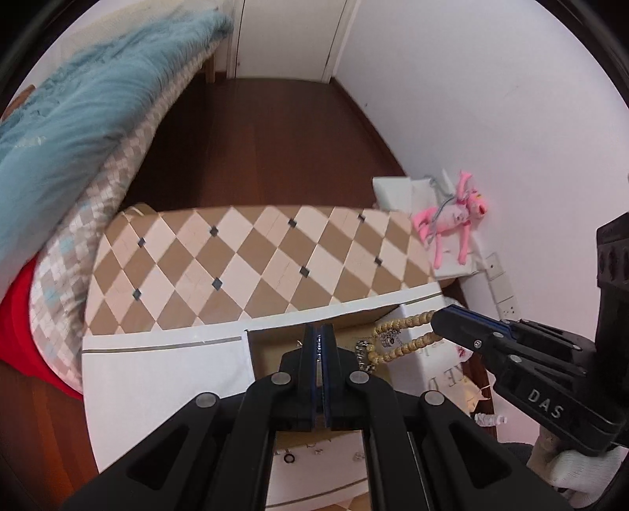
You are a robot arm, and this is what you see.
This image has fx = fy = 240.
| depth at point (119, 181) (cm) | 35.5 |
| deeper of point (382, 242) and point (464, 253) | point (464, 253) |
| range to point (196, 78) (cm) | 137.7 |
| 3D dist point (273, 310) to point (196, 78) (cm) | 219.1 |
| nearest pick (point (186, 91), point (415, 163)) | point (415, 163) |
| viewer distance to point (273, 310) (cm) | 29.9 |
